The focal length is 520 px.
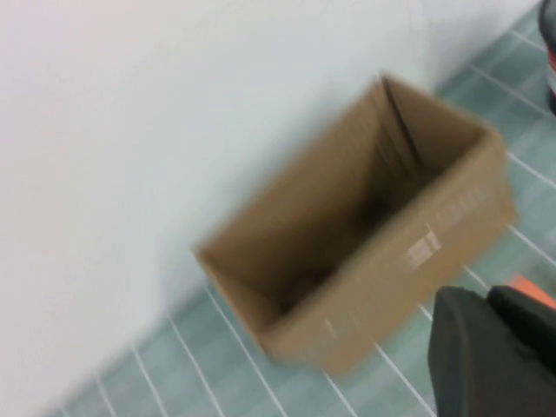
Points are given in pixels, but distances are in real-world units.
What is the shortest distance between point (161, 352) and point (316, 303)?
0.826 ft

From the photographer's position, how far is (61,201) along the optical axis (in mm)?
391

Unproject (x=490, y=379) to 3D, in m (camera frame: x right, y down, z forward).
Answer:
(0.030, 0.023, 0.073)

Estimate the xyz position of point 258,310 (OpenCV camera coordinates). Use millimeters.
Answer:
(-12, 72, 398)

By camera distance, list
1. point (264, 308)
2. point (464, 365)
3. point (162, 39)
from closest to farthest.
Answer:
point (464, 365)
point (162, 39)
point (264, 308)

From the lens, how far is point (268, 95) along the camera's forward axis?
42.3 cm

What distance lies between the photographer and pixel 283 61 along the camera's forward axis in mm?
408

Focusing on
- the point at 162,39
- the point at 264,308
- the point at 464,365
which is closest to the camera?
the point at 464,365

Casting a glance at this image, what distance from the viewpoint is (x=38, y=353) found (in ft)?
1.614

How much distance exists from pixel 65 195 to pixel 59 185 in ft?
0.034

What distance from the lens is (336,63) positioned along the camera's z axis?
437 mm

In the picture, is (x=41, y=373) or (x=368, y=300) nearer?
(x=368, y=300)

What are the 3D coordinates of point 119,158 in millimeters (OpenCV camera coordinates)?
(-115, -43, 392)

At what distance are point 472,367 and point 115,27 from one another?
31.5 cm

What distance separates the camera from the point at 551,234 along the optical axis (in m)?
0.406

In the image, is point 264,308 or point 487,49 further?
point 487,49

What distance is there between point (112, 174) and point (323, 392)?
0.244 m

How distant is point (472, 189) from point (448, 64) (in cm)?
20.8

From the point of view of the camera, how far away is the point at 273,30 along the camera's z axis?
0.387 metres

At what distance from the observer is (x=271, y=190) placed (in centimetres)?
39.7

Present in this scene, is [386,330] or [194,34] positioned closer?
[194,34]

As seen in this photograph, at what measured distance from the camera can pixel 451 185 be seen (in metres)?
0.321

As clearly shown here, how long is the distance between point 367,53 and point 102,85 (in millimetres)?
222
